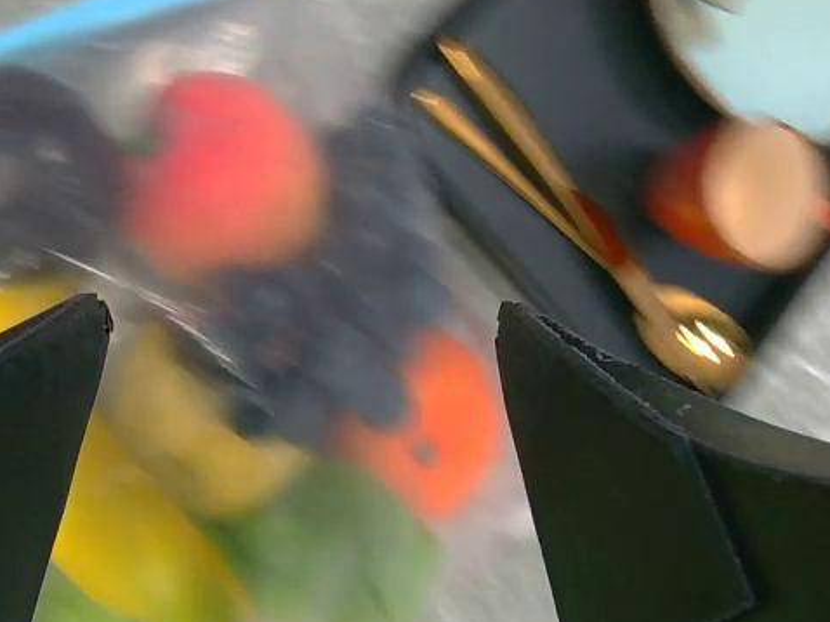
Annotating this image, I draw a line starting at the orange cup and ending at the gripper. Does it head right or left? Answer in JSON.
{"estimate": "left"}

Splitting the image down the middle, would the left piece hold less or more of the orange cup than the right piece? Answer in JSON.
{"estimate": "less"}

